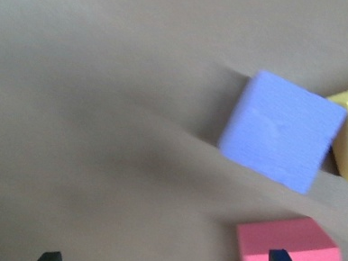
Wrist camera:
Question: Compare the spot at x=204, y=101 with the spot at x=322, y=101: which one is closer to the camera?
Answer: The spot at x=322, y=101.

Question: Work out how far the spot at x=198, y=175 is from the camera's viewpoint.
Answer: ~11.1 in.

Question: Is the spot at x=1, y=81 more remote from the camera than the spot at x=307, y=234? Answer yes or no.
Answer: Yes.

